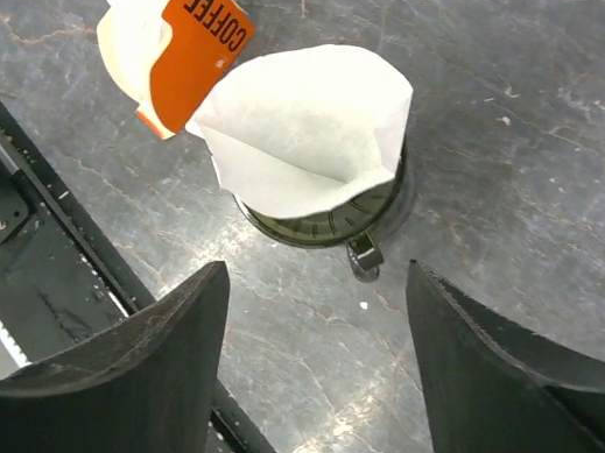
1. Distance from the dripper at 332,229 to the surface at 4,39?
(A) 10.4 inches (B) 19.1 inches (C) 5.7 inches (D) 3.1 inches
(B)
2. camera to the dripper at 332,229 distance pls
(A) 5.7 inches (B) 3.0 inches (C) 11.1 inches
(C)
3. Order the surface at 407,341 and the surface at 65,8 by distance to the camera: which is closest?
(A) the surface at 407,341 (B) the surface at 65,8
(A)
